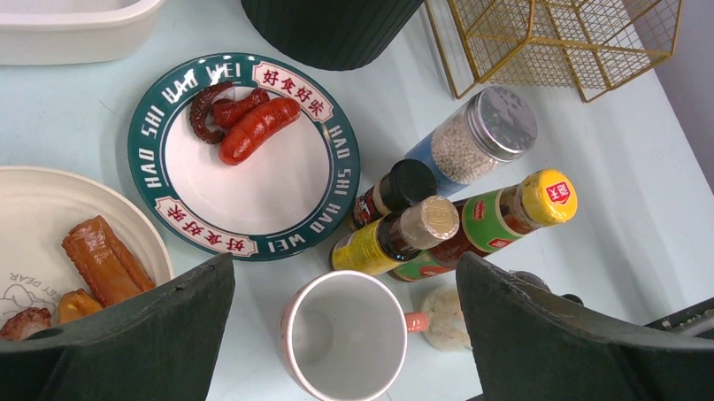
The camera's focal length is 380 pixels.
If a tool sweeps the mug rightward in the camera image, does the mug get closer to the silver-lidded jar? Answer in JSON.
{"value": "yes"}
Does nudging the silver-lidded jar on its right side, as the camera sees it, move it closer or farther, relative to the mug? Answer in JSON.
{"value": "closer"}
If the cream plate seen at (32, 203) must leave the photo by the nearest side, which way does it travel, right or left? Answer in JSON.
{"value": "left"}
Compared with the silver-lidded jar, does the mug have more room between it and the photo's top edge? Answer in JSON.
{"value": "yes"}
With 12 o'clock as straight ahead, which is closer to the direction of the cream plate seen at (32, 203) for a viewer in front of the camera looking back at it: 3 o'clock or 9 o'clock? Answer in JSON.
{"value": "3 o'clock"}
